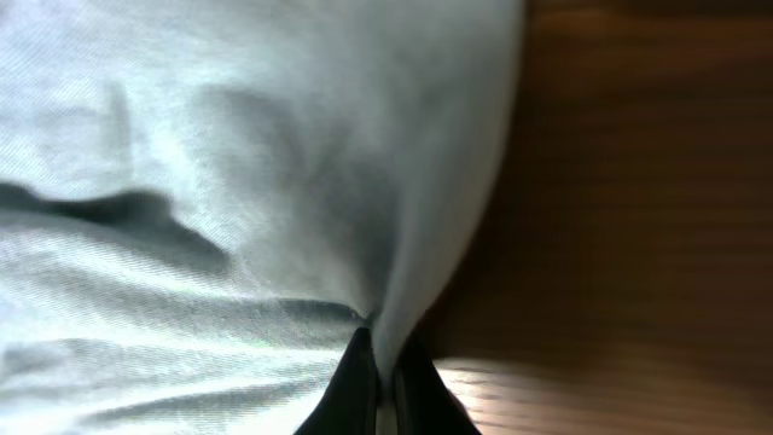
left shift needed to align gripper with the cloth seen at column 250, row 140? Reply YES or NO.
YES

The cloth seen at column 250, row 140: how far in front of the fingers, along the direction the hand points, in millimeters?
14 mm from the fingertips.

